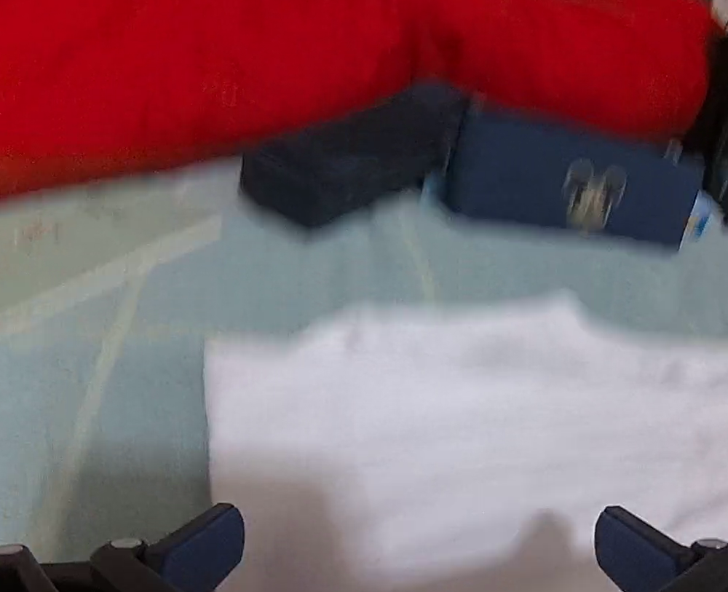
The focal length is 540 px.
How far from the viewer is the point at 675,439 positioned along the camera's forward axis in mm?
188

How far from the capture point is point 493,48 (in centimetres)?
45.0

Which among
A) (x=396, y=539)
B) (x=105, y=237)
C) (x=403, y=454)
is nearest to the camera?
(x=396, y=539)

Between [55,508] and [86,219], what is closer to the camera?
[55,508]

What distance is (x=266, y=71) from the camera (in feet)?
1.28

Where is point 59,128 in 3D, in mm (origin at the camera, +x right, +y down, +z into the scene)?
(-219, -127, 335)

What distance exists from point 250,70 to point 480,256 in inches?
9.00

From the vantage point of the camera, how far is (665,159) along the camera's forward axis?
34.8cm

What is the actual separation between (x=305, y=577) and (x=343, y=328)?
11.0 cm

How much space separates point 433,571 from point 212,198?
289 millimetres

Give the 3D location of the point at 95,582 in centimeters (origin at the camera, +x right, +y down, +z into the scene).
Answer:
(-5.0, 4.8, 7.8)

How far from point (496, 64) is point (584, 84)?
97 millimetres

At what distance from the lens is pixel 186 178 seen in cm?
38.1

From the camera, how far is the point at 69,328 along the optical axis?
0.23m

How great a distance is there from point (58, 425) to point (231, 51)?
31.9 cm

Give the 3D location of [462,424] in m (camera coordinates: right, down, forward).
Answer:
(0.035, 0.045, 0.186)

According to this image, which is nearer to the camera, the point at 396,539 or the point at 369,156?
the point at 396,539

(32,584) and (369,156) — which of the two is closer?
(32,584)

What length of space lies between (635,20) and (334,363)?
1.960 feet

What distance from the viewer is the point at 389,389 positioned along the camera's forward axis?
7.77 inches

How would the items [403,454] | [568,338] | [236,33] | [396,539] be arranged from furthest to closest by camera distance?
1. [236,33]
2. [568,338]
3. [403,454]
4. [396,539]

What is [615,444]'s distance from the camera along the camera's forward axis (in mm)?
184

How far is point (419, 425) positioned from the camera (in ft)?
0.60
